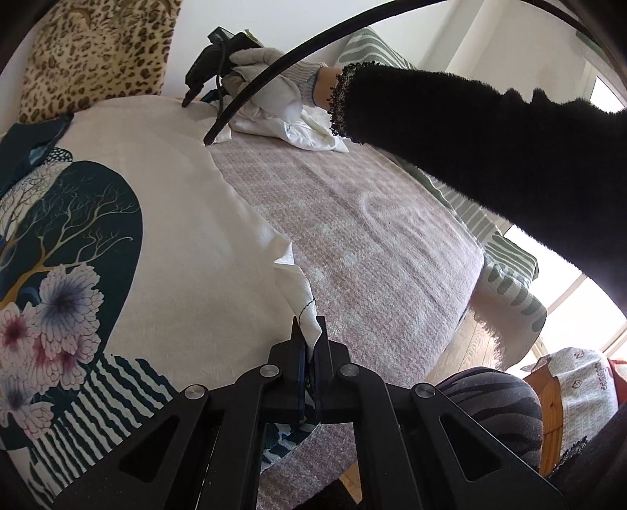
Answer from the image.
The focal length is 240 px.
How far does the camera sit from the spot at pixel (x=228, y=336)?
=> approx. 12 cm
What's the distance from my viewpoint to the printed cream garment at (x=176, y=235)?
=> approx. 15 cm
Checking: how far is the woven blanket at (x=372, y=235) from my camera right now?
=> approx. 25 cm
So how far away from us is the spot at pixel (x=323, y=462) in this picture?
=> approx. 9 cm
